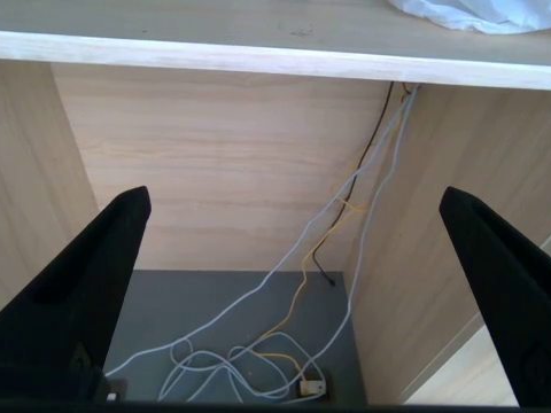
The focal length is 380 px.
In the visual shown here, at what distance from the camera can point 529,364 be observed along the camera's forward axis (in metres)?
0.084

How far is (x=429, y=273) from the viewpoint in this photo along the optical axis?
0.738 metres

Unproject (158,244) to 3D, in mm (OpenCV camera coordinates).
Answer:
(-347, 119, 1160)

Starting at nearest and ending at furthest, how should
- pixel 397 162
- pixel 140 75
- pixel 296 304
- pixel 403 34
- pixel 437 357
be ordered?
1. pixel 403 34
2. pixel 437 357
3. pixel 140 75
4. pixel 397 162
5. pixel 296 304

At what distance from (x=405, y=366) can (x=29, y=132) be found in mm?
888

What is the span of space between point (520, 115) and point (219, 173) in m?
0.655

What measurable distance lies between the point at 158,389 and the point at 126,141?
2.156 feet

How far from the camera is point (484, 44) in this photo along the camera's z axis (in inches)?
10.77

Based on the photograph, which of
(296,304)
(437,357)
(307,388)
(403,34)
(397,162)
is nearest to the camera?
(403,34)

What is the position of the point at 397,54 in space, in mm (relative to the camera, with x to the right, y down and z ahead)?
(77, -94, 242)

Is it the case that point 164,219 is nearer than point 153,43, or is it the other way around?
point 153,43

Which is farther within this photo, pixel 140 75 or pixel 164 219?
pixel 164 219

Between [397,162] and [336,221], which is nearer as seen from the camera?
[397,162]

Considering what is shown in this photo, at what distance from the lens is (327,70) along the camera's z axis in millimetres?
244

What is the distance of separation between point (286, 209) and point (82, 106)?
22.05 inches

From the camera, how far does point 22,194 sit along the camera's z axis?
68.2cm

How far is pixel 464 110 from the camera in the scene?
0.658m

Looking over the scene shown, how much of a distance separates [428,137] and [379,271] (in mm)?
373

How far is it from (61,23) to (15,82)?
538 millimetres

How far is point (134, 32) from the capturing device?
23.3 cm

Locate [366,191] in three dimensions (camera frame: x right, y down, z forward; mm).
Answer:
(245, -38, 1022)

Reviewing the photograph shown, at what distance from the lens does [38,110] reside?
0.732m

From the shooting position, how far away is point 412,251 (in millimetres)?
813
